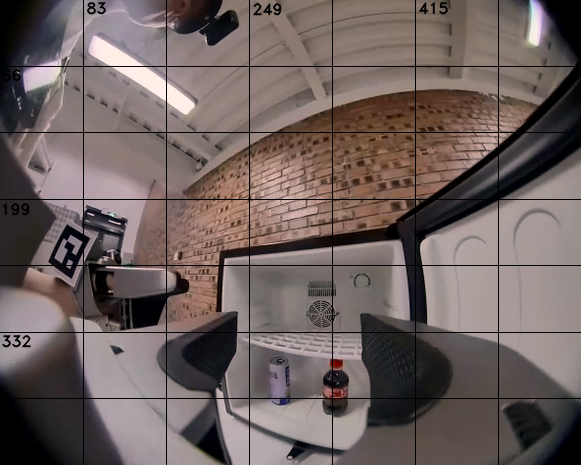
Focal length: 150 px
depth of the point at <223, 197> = 136.3 cm
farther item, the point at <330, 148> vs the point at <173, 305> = the point at <173, 305>
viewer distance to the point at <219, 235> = 122.4 cm
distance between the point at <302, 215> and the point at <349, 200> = 28.3 cm
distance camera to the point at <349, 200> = 75.1 cm
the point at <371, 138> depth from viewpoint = 78.9 cm
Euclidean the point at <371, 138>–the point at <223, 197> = 132.6 cm
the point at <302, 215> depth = 86.8 cm
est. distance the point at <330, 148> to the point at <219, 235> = 110.7 cm
